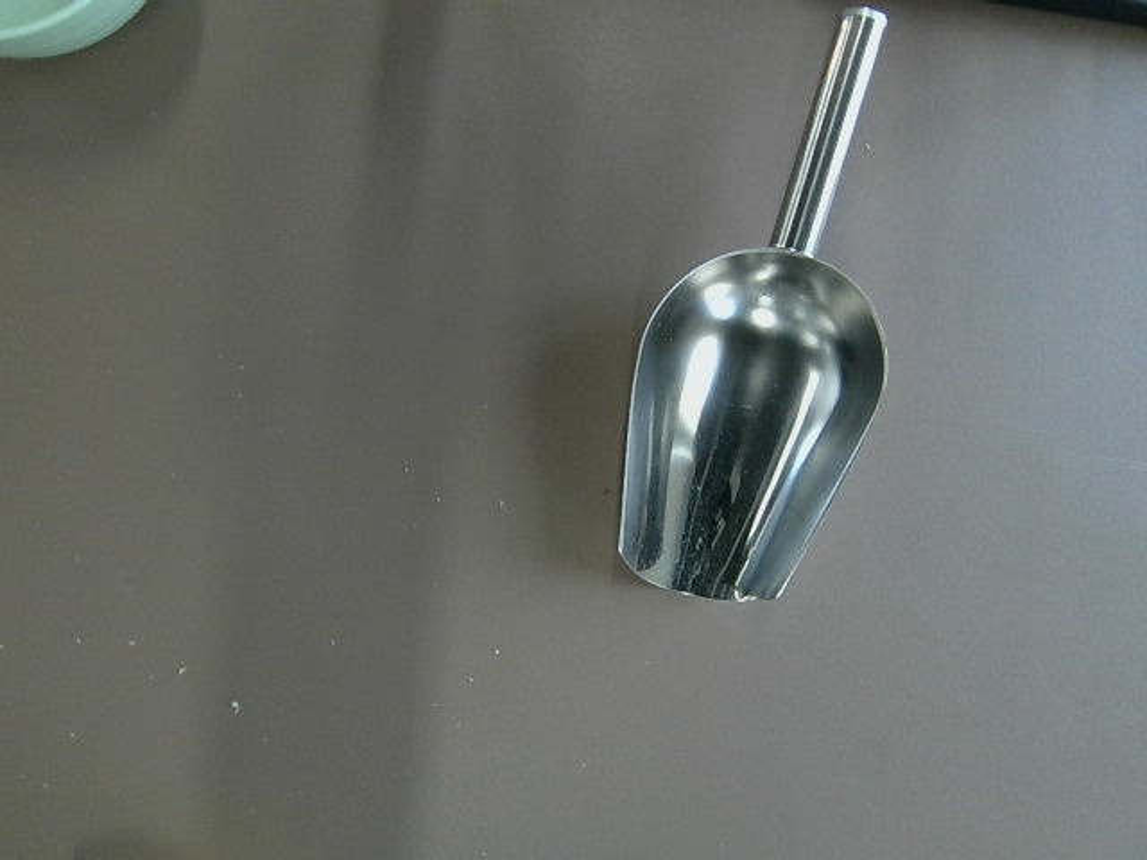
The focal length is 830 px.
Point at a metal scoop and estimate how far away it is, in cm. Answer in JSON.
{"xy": [758, 380], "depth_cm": 33.6}
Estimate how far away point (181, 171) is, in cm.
35.5
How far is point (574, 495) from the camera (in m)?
0.36
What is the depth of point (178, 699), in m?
0.35
